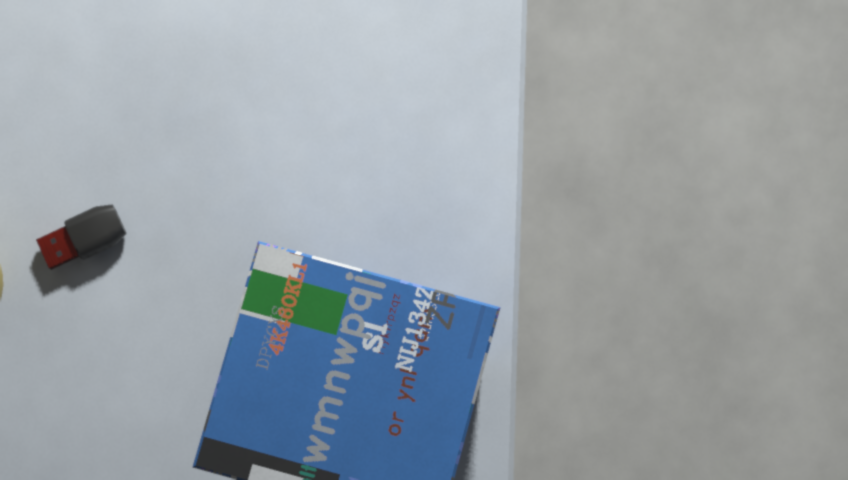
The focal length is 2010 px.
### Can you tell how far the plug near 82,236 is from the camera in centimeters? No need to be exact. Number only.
73

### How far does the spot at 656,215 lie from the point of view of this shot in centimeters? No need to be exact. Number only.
139

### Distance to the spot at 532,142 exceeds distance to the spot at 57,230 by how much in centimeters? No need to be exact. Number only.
67

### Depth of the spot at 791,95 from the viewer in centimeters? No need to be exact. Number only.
141

